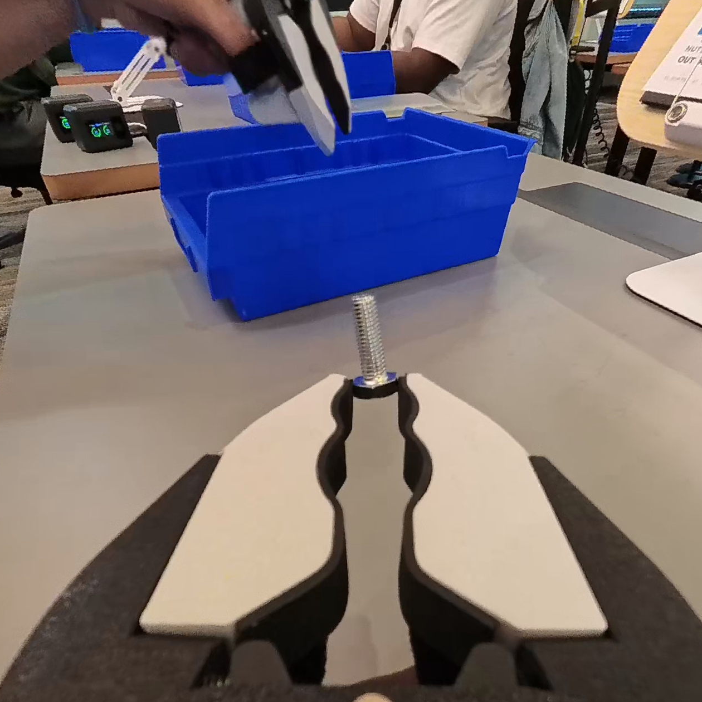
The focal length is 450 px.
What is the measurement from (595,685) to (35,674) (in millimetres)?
71

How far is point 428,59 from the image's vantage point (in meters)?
1.176

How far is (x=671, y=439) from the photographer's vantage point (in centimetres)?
24.4

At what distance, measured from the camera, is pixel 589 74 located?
5.108 feet

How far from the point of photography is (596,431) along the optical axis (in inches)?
9.97

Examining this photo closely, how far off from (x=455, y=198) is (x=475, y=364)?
16.1 centimetres

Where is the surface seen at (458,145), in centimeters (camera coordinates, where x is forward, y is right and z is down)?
(49.8, 11.4, -20.6)

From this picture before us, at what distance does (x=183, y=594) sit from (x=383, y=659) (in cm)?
13.2

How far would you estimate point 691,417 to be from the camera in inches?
10.19

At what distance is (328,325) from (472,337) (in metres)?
0.114

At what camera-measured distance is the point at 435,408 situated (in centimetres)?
10.7

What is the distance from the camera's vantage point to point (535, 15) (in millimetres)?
1295

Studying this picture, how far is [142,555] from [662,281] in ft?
1.515

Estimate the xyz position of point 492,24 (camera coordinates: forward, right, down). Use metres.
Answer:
(1.234, 0.361, -0.794)

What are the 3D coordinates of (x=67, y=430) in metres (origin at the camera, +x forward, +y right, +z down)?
(0.281, -0.172, 0.052)

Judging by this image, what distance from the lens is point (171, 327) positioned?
0.379 meters

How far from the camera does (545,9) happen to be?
50.03 inches

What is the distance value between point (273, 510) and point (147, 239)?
1.737 feet
